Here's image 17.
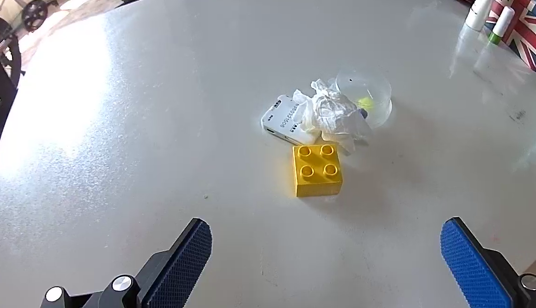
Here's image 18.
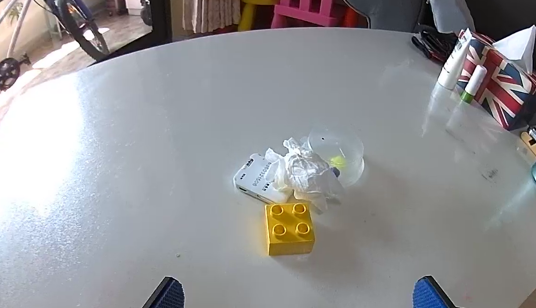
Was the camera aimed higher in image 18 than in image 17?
yes
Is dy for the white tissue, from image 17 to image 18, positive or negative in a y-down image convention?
positive
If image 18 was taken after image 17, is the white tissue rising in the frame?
no
